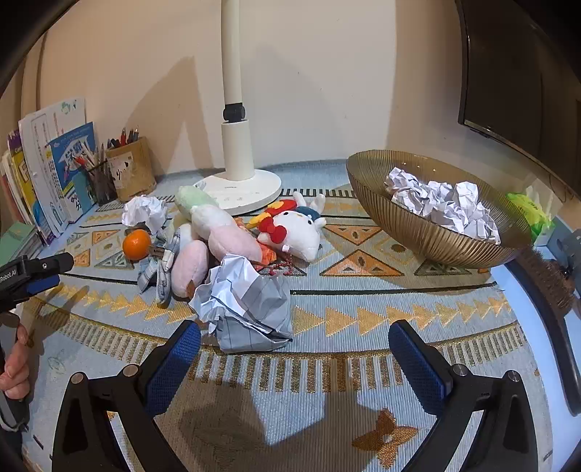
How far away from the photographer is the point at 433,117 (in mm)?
313

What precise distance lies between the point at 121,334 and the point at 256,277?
0.471 ft

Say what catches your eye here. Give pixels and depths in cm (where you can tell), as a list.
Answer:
- gold ribbed bowl (429, 236): 16.7 cm
- white cat plush (298, 232): 20.7 cm
- dark screen (516, 73)
- crumpled lined paper ball (247, 309): 13.6 cm

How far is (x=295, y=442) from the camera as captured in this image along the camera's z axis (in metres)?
0.10

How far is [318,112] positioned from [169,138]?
1.001ft

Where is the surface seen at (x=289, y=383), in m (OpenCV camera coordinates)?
(-0.002, 0.085, 0.134)

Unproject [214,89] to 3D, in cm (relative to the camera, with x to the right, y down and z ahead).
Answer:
(-14.6, -30.9, 31.0)

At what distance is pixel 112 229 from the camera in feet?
0.95

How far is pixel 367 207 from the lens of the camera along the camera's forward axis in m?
0.22

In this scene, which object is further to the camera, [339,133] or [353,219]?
[339,133]

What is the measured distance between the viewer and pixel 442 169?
304 millimetres

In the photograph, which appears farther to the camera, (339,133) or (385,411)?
(339,133)

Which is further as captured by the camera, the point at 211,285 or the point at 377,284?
the point at 377,284

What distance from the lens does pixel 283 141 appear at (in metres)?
0.38

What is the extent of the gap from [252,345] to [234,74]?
35.2cm

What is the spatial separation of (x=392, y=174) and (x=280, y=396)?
32.0cm

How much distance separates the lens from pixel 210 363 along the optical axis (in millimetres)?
143

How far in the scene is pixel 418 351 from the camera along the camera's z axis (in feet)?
0.24
